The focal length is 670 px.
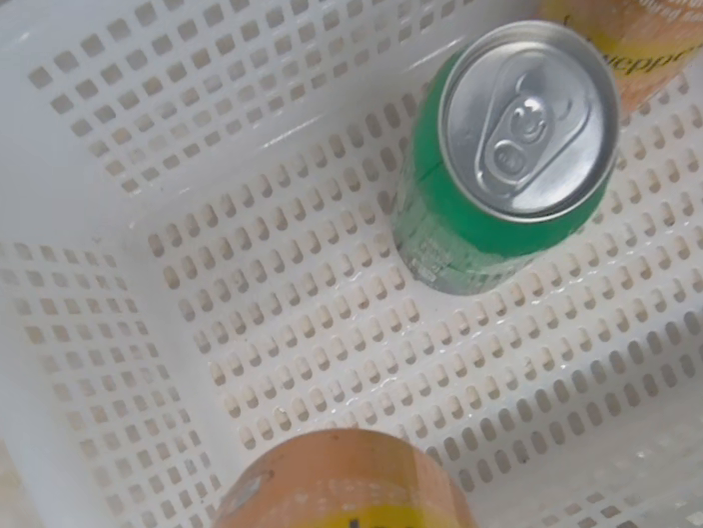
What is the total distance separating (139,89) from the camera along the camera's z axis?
0.880 ft

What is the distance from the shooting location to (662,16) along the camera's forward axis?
0.772 feet

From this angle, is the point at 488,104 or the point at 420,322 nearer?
the point at 488,104

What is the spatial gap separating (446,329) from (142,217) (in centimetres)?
15.0

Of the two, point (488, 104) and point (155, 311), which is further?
point (155, 311)

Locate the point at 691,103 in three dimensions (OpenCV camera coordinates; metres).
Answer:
(0.154, -0.063, 0.331)

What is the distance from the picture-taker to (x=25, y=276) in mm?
239

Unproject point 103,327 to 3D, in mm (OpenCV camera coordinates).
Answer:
(-102, 26, 272)

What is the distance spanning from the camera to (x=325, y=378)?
0.311 m

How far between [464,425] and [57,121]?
0.681 ft

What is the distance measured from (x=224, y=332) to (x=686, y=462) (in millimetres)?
209

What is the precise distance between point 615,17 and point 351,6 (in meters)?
0.099

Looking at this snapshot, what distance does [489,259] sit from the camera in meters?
0.229

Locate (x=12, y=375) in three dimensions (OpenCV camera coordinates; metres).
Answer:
(-0.111, 0.035, 0.213)

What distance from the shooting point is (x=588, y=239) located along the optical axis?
0.323 metres

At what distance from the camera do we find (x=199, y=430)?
29.4 cm

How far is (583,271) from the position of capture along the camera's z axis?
32.1cm

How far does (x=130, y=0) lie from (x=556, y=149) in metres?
0.146

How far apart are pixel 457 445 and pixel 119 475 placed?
0.510 feet

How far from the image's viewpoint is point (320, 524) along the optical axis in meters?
0.096
